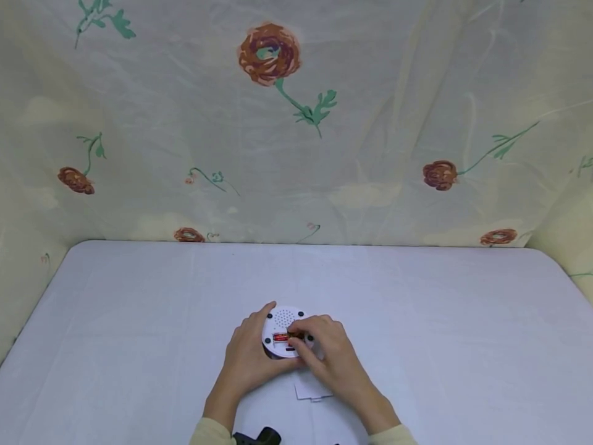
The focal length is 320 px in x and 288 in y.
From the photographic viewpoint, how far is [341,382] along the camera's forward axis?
419mm

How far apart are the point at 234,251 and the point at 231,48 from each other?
42.4cm

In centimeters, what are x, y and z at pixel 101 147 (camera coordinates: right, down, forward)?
(-30.7, -13.4, 46.1)

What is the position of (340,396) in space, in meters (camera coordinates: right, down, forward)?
(0.056, 0.251, 0.424)

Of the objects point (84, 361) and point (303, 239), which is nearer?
point (84, 361)

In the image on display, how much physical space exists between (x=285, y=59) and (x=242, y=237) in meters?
0.392

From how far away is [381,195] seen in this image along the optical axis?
58.9 centimetres

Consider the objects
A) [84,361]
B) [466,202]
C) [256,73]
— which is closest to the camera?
[256,73]

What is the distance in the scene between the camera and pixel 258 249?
0.673 meters

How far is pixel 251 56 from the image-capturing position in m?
0.365

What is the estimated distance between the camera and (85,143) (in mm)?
455

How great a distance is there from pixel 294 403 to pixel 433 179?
0.446 metres

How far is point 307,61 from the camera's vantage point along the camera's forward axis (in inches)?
15.24

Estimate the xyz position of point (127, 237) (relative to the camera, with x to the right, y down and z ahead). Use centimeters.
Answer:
(-36.4, 3.7, 63.6)

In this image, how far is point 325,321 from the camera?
0.474 meters

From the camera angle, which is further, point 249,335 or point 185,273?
point 185,273

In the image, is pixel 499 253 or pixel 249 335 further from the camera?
pixel 499 253

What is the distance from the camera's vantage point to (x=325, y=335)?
1.446 ft

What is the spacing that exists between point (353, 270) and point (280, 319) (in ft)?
0.682

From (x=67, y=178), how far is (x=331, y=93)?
1.502 feet

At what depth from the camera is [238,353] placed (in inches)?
18.06

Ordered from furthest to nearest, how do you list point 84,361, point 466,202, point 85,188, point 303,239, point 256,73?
point 303,239, point 466,202, point 85,188, point 84,361, point 256,73

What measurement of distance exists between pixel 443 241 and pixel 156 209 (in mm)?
585
